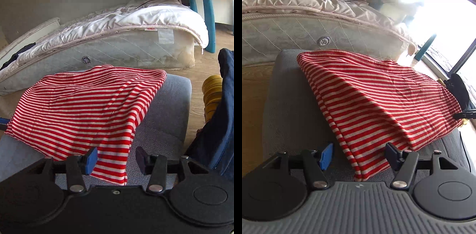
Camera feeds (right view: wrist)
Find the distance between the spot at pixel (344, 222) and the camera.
Somewhere near 4.1 centimetres.

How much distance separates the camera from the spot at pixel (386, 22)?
Depth: 40.5 centimetres.

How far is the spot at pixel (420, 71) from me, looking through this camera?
91.7 centimetres or so.

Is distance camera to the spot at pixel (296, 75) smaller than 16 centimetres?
nope

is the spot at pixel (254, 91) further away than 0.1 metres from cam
yep

